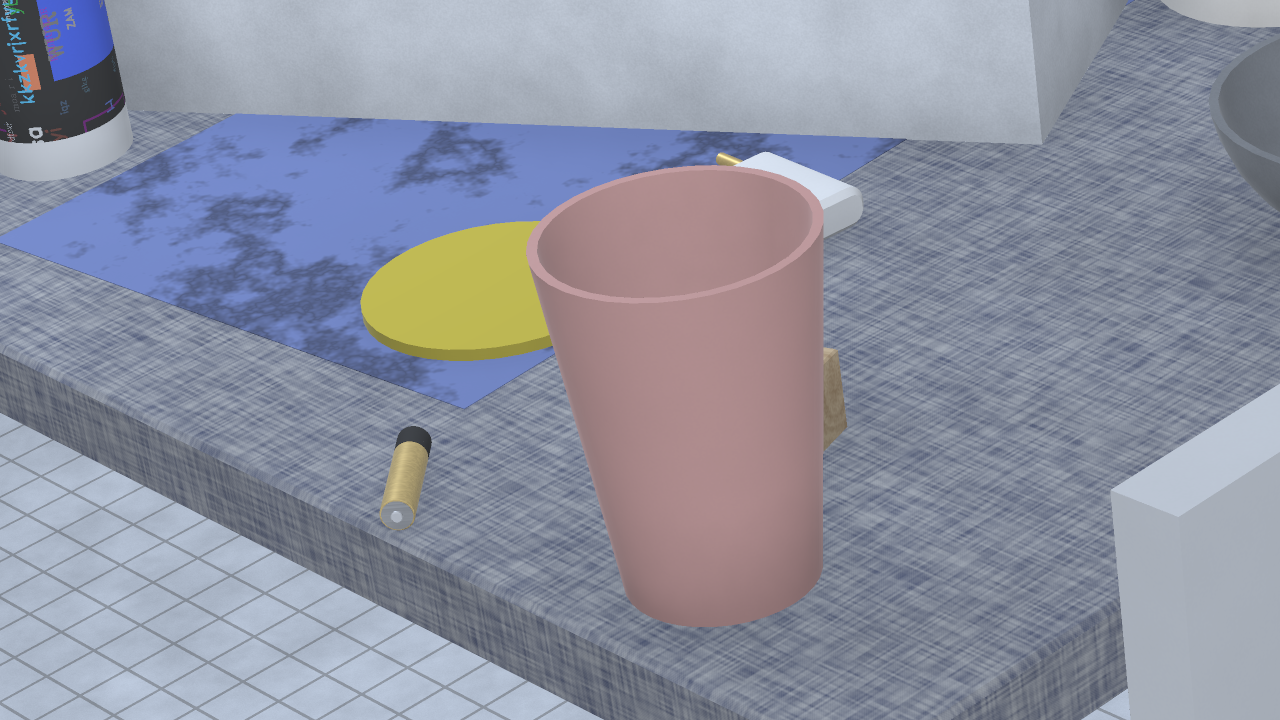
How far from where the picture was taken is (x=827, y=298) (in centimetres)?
125.9

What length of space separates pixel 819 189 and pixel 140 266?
0.764 ft

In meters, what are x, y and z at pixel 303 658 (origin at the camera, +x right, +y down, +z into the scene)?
(-0.224, 0.199, 2.660)

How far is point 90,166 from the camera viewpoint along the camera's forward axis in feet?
4.650

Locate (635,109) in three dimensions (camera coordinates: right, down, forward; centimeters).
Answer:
(-0.2, -8.7, 138.5)

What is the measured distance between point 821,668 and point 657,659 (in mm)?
46

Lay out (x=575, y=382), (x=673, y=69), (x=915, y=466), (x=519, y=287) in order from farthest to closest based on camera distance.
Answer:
1. (x=673, y=69)
2. (x=519, y=287)
3. (x=915, y=466)
4. (x=575, y=382)

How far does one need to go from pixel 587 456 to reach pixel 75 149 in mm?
385

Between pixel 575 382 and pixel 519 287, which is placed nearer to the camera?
pixel 575 382

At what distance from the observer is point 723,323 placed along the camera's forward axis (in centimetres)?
104.1

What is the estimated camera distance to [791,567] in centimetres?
109.5

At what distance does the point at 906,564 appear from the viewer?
1112mm

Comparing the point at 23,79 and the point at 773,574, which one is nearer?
the point at 773,574

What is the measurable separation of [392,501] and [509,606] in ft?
0.185

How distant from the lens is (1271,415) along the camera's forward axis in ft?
2.979

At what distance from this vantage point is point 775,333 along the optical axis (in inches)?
41.41

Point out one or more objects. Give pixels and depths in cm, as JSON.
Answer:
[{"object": "coaster", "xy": [459, 297], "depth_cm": 128.3}, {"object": "battery", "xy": [405, 478], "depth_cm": 117.2}]

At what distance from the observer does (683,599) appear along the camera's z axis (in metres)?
1.093
